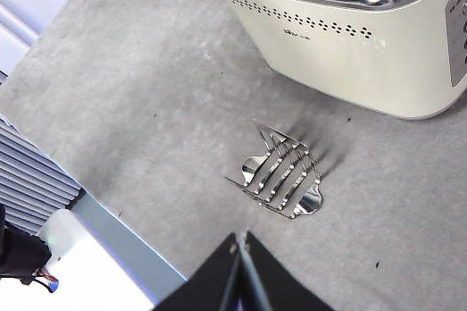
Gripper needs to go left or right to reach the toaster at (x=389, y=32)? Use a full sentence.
Relative to my fingers, the toaster at (x=389, y=32) is on my right.

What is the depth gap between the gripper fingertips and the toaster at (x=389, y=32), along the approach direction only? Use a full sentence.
The approach depth from the fingertips to the toaster at (x=389, y=32) is about 0.212 m.

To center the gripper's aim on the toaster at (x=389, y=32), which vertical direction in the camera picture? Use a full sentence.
To line up on the toaster at (x=389, y=32), the camera view shows the gripper should go up.

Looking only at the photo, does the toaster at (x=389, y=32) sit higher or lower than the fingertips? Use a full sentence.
The toaster at (x=389, y=32) is higher in the photo.

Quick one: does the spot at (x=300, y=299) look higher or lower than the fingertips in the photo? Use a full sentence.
In the photo, the spot at (x=300, y=299) appears lower than the fingertips.

